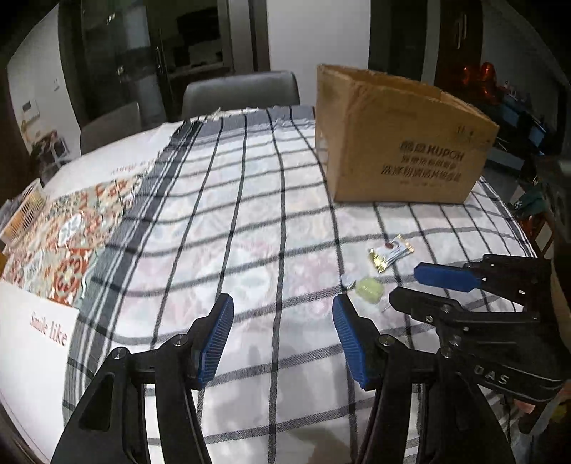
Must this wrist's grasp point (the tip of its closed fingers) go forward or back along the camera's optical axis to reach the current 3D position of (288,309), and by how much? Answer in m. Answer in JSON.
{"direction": "forward", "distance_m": 0.052}

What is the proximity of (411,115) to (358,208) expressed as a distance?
13.2 centimetres

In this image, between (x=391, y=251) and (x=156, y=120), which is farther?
(x=156, y=120)

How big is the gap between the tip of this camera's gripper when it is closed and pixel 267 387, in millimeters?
78

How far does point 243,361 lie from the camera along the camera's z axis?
0.155 metres

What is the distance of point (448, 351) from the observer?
6.2 cm

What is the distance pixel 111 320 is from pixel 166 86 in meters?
1.575

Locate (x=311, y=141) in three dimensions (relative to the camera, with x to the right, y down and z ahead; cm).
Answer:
(5.4, -19.4, 38.4)

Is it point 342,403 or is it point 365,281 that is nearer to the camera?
point 342,403

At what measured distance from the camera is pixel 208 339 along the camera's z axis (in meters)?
0.080

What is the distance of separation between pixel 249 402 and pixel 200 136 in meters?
0.502

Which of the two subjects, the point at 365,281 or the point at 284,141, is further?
the point at 284,141

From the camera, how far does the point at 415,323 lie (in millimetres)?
164

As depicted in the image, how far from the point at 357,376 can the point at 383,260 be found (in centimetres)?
15.3

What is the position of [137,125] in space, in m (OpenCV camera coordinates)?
(-0.497, -0.401, 0.546)

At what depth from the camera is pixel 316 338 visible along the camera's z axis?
166 mm

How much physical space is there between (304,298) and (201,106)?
2.158ft

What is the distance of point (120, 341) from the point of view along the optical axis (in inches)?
6.25

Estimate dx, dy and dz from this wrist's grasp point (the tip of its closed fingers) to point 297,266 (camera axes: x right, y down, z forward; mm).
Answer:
(14, -12, 80)

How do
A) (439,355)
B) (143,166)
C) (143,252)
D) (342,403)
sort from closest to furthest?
(439,355)
(342,403)
(143,252)
(143,166)

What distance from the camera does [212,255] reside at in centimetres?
22.3

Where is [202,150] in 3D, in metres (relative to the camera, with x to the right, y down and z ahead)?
(-0.159, -0.183, 0.385)

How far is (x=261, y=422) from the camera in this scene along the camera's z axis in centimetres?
12.3

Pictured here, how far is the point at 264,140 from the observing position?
1.289 feet

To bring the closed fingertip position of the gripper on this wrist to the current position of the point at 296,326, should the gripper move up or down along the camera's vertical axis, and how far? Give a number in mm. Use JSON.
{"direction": "down", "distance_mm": 35}

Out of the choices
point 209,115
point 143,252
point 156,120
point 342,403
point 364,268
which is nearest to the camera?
point 342,403

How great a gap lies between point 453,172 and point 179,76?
3.525 metres
